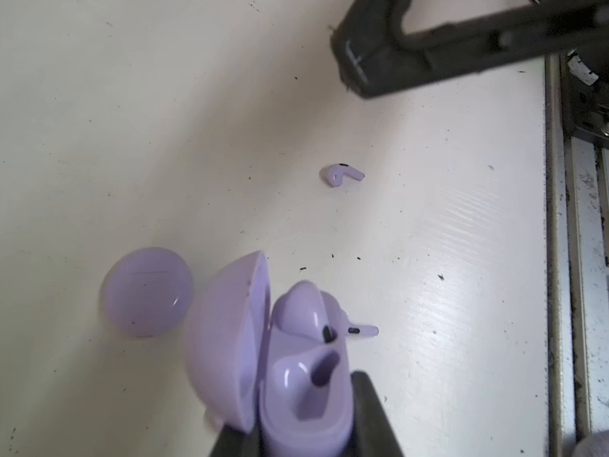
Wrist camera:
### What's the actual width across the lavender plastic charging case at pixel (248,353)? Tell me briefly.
roughly 4.4 centimeters

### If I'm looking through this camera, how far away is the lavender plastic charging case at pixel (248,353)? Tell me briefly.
I'd estimate 7.5 centimeters.

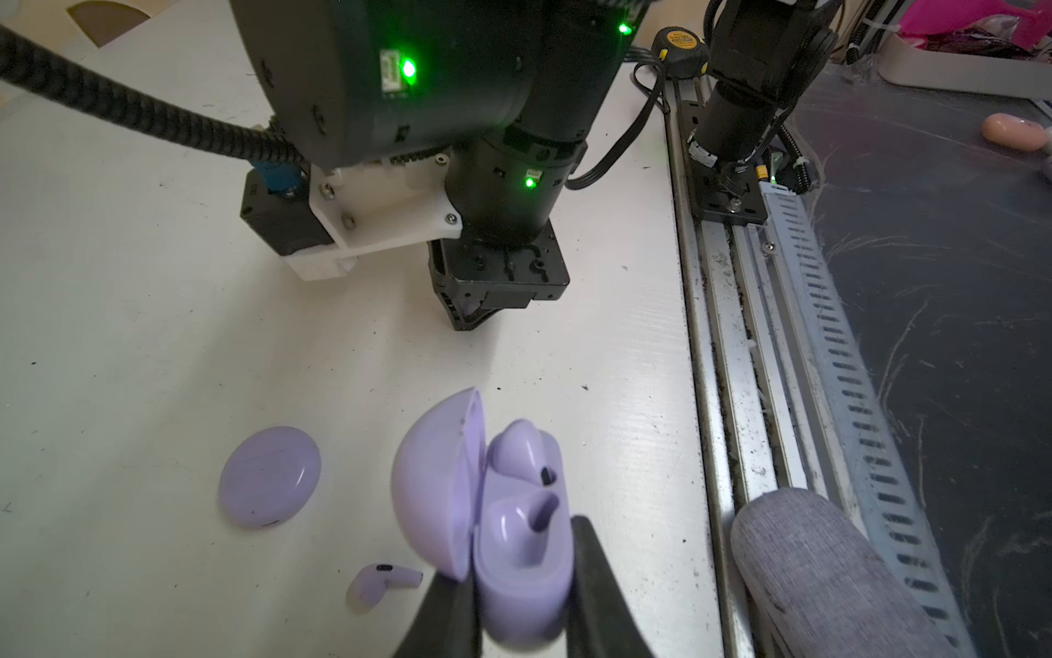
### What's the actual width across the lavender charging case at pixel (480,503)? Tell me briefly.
roughly 4.5 centimeters

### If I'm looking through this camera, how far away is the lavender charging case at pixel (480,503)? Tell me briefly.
I'd estimate 8.0 centimeters.

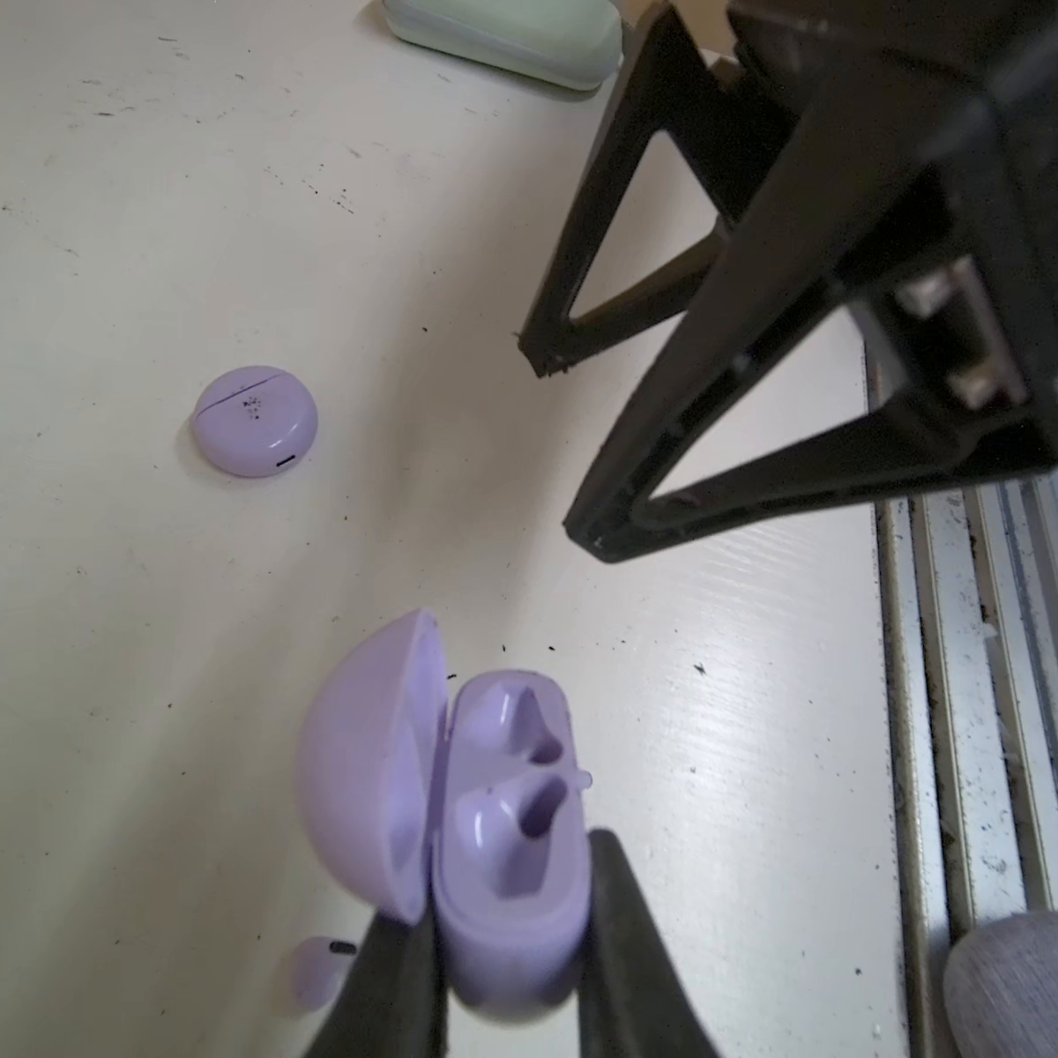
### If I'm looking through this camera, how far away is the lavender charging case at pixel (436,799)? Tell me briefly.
I'd estimate 8.5 centimeters.

